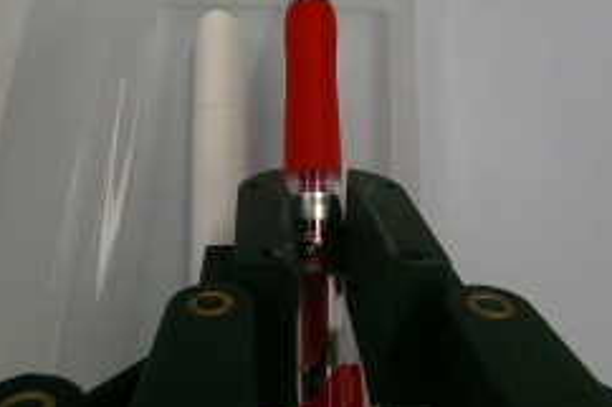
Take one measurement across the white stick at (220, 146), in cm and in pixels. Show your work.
Real size ≈ 1.3 cm
Edge pixels: (194, 146), (247, 147)
Size in pixels = sqrt((247 - 194)^2 + (147 - 146)^2) = 53 px
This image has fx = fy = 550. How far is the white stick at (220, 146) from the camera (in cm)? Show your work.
Depth = focal length * real size / size in pixels = 550 * 1.3 / 53 = 13.5 cm
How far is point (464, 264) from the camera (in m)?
0.132
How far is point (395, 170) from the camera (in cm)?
14.0
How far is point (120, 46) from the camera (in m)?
0.156
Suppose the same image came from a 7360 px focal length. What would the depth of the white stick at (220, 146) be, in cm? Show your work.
Depth = focal length * real size / size in pixels = 7360 * 1.3 / 53 = 180.5 cm
